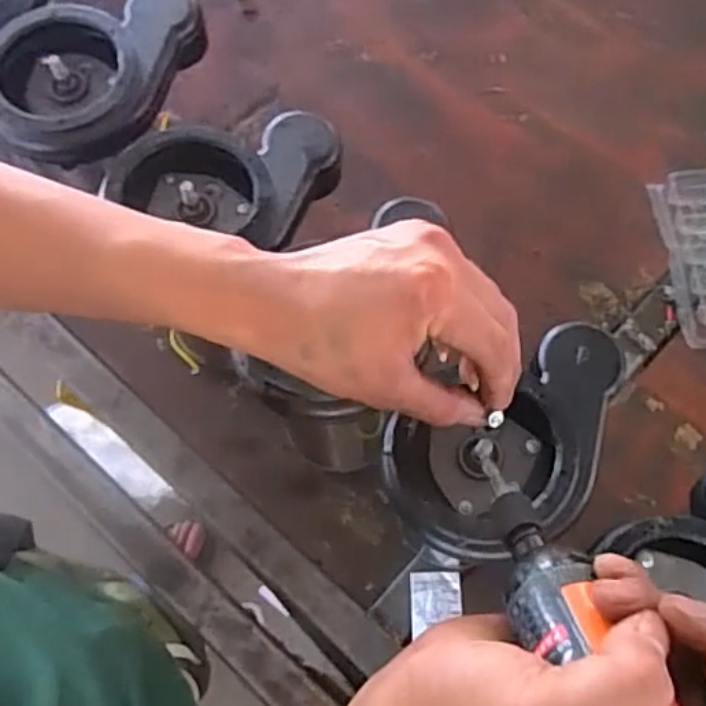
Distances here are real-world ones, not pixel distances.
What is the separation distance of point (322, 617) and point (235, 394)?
20.1cm

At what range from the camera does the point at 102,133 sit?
565 mm

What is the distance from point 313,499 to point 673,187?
0.443m

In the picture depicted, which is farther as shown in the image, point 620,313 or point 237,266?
point 620,313

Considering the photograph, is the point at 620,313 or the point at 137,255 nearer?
the point at 137,255

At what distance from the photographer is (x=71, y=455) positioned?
650mm

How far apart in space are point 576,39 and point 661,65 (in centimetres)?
9.1

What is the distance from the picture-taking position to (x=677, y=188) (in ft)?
2.341

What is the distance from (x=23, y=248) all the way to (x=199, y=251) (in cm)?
6.9

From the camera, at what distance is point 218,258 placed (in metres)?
0.338

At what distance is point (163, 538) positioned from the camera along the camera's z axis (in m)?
0.608

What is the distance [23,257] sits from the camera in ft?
1.073

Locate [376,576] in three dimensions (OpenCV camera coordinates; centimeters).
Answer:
(2.0, 17.9, 58.8)

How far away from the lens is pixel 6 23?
59.1 cm

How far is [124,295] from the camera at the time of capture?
13.24 inches

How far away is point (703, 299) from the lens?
0.674 meters

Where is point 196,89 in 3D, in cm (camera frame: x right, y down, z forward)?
(-15.2, -25.6, 80.4)

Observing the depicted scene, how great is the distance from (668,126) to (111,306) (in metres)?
0.626

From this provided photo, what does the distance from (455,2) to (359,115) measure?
185mm

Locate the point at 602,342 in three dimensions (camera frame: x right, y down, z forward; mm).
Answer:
(157, -5, 469)
